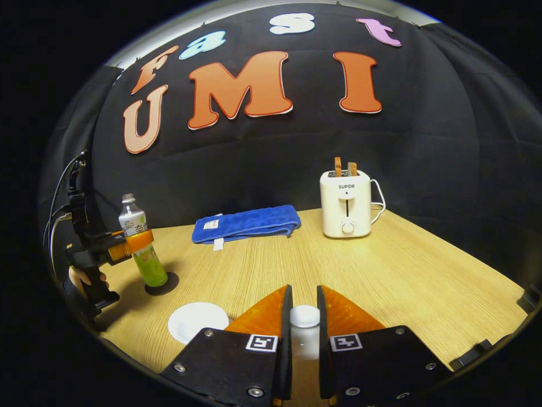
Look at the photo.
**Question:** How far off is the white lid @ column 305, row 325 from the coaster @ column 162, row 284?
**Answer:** Between the coaster @ column 162, row 284 and the white lid @ column 305, row 325, the distance is 13.4 in.

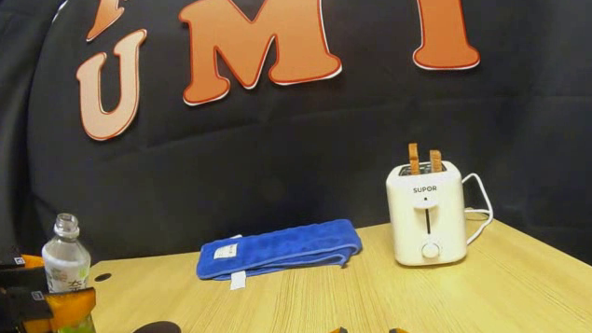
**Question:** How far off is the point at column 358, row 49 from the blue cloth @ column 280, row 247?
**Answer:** Between the blue cloth @ column 280, row 247 and the point at column 358, row 49, the distance is 20.3 in.

